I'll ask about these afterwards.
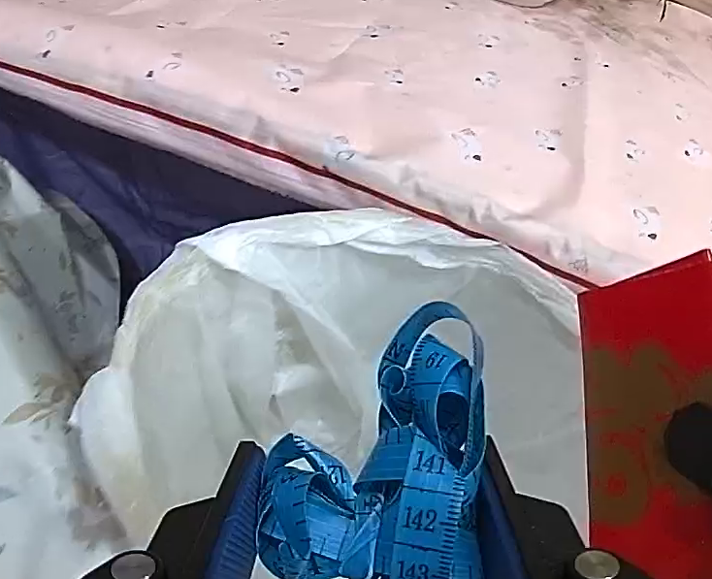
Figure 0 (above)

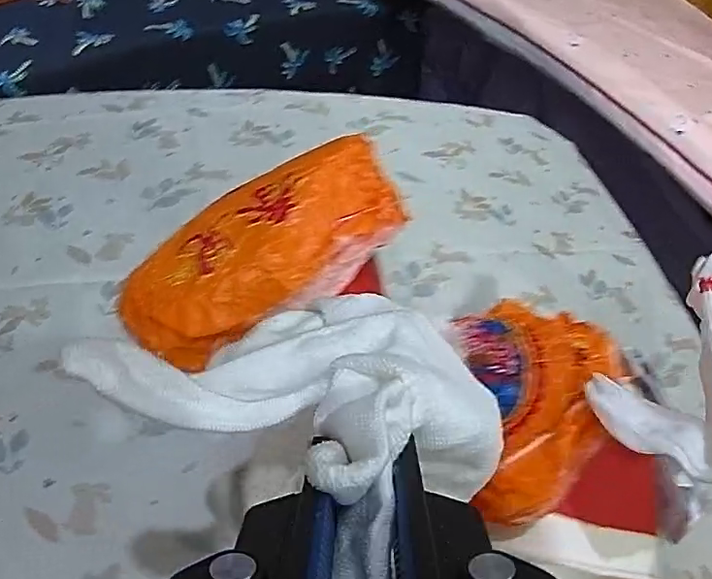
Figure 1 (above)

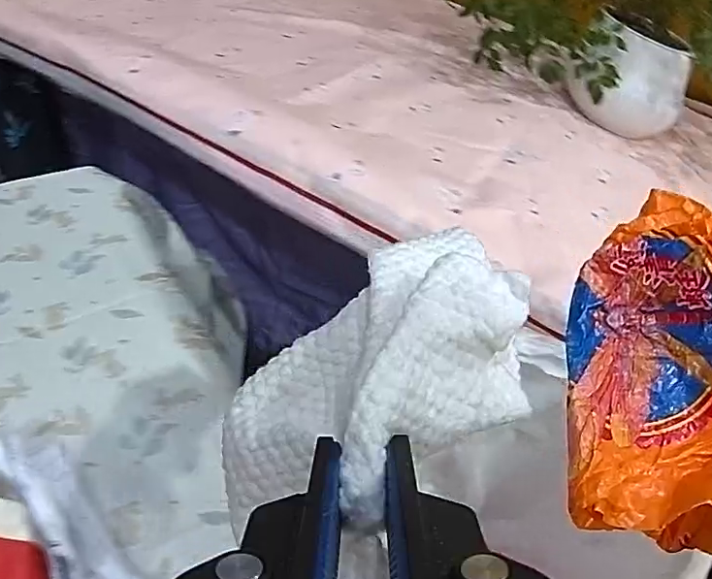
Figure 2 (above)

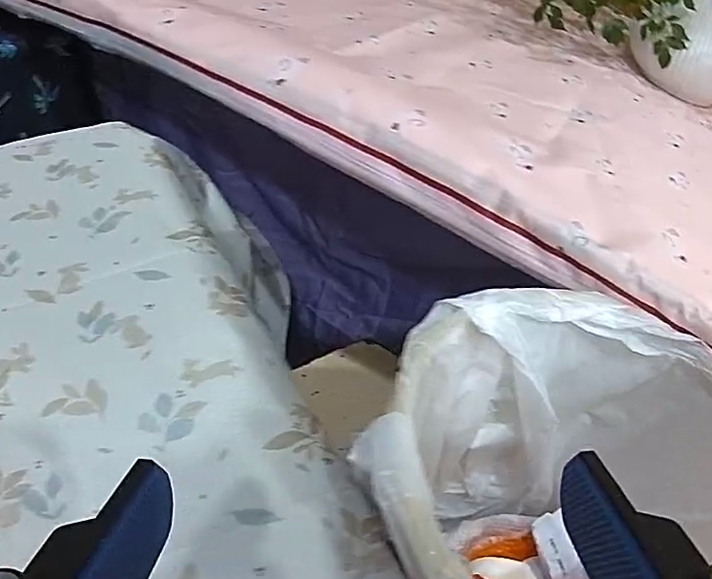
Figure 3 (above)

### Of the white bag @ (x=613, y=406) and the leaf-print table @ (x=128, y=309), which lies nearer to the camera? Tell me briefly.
Pretty sure it's the leaf-print table.

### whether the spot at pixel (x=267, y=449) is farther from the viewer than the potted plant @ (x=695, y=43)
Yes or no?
no

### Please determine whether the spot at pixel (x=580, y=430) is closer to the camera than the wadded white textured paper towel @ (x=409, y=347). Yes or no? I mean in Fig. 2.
no

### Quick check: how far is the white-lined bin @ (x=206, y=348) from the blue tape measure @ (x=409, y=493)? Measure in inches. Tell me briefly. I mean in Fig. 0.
About 8.8 inches apart.

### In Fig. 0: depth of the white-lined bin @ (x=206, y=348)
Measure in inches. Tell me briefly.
Its depth is about 11.9 inches.

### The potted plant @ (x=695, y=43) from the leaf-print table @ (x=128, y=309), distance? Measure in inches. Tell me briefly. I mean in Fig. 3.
I'd say 24.4 inches.

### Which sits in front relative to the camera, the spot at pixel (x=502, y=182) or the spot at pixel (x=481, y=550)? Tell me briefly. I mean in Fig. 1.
It looks like the spot at pixel (x=481, y=550) is nearer.

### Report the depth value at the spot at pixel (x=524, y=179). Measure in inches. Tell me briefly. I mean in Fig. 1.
Around 17.2 inches.

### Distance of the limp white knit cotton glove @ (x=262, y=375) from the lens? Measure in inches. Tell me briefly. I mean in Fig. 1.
Around 4.9 inches.

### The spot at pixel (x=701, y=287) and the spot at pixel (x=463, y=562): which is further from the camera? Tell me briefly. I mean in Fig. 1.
The spot at pixel (x=701, y=287), it's more distant.

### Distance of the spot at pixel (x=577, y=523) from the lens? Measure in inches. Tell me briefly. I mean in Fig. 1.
The camera is 8.3 inches from the spot at pixel (x=577, y=523).

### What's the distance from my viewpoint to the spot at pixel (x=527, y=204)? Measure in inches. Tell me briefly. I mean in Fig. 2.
Close to 20.0 inches.

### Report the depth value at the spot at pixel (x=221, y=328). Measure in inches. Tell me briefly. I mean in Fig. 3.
Somewhere near 12.0 inches.

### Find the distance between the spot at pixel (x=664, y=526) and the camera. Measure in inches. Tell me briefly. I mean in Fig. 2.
It's roughly 5.6 inches from the lens.

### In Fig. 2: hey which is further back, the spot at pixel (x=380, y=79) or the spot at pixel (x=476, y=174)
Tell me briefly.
The spot at pixel (x=380, y=79), by depth.

